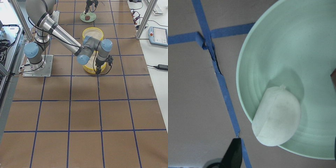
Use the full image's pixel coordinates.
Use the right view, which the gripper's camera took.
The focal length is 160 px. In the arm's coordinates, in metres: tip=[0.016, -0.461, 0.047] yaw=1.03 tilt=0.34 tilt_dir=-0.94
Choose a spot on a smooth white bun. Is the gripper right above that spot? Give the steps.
Smooth white bun: pixel (277, 117)
Where the gripper would land: (288, 134)
Gap right in the picture ~ -0.011 m
Gap up in the picture ~ 0.019 m
Picture right, in the arm's axes = (cos(yaw), sin(yaw)) = (cos(1.03), sin(1.03)) = (0.515, 0.857)
Picture up, in the arm's axes = (-sin(yaw), cos(yaw)) = (-0.857, 0.515)
Move = gap right * picture right + gap up * picture up = -0.011 * (0.515, 0.857) + 0.019 * (-0.857, 0.515) = (-0.022, 0.000) m
New position = tip + move = (0.016, -0.461) + (-0.022, 0.000) = (-0.006, -0.461) m
Distance to move = sqrt((-0.022)**2 + 0.000**2) = 0.022 m
Lined up (within 0.02 m)? 0.022 >= 0.02, so no
